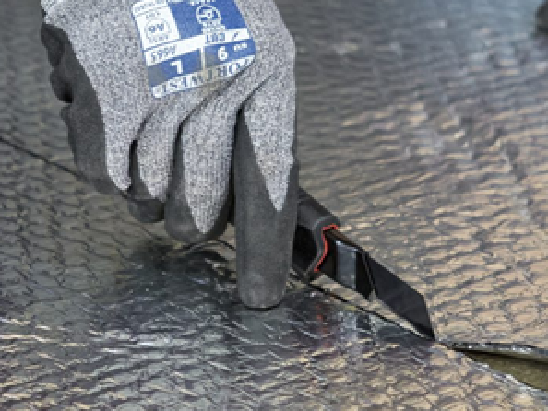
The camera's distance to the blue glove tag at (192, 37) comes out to 94.4 centimeters.
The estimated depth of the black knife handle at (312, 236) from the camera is 96.8 centimeters.
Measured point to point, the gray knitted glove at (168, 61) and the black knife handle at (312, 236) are 10.0 centimeters apart.
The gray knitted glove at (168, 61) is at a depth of 94.3 centimeters.
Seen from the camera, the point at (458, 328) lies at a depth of 95.5 centimeters.
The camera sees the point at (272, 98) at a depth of 96.3 centimeters.
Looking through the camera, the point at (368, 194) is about 105.8 centimeters away.
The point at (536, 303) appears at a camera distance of 96.9 centimeters.
